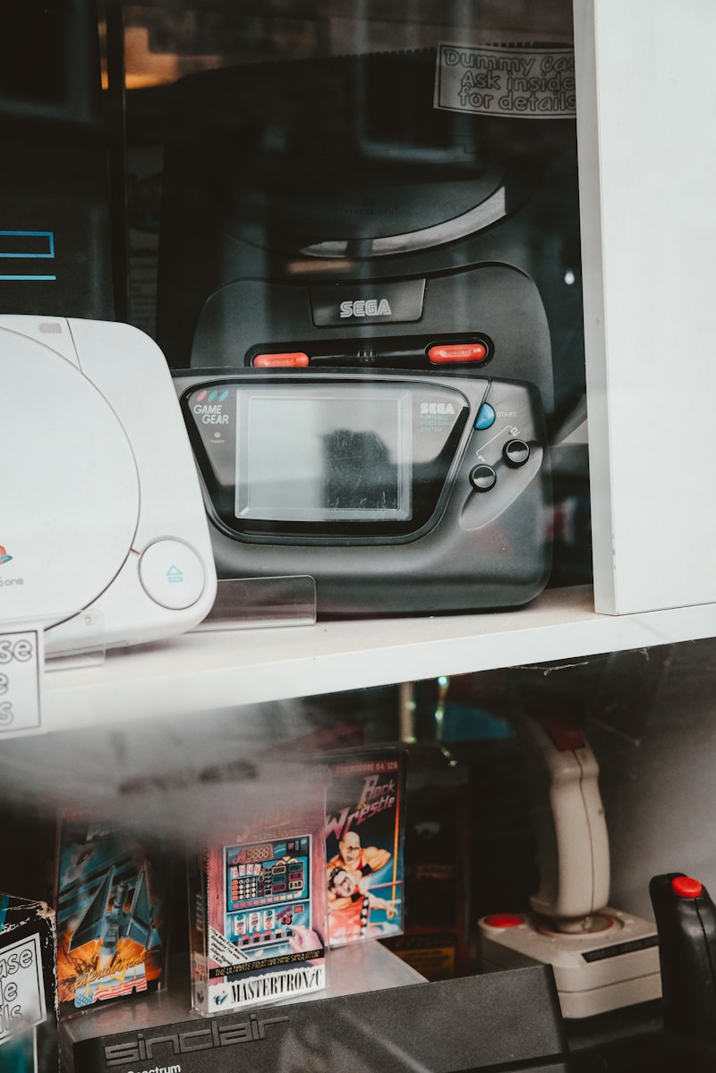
Is distance camera to the spot at <624, 21> smaller than 29 centimeters? Return a boolean. false
How far is the spot at <485, 251> from me, looking through this camera? I need it in centimetres. Digits only. 77.5
How far is the clear plastic stand @ <262, 603> from where the picture was taken? I need it in centimetres. Digits only. 68.3
